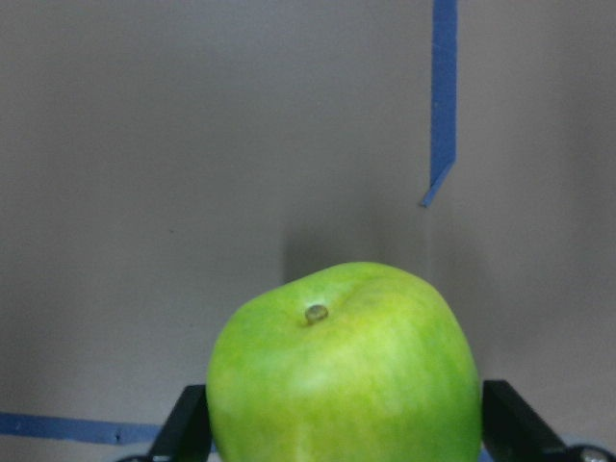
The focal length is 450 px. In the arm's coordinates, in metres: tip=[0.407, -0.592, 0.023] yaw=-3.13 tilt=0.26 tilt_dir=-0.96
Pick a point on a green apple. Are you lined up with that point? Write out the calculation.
Green apple: at (345, 365)
Going straight down, the gripper lands at: (342, 392)
Error right in the picture ~ 0.005 m
Error up in the picture ~ 0.019 m
Picture right, in the arm's axes = (cos(yaw), sin(yaw)) = (cos(-3.13), sin(-3.13)) = (-1.000, -0.012)
Picture up, in the arm's axes = (-sin(yaw), cos(yaw)) = (0.012, -1.000)
Move = error right * picture right + error up * picture up = 0.005 * (-1.000, -0.012) + 0.019 * (0.012, -1.000) = (-0.005, -0.019) m
Target = tip + move = (0.407, -0.592) + (-0.005, -0.019) = (0.402, -0.611) m
Length of the move = sqrt((-0.005)**2 + (-0.019)**2) = 0.01965 m
Lined up (within 0.02 m)? 0.01965 < 0.02, so yes
